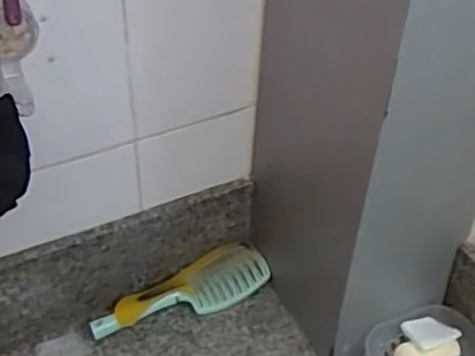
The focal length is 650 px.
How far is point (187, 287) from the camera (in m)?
0.868
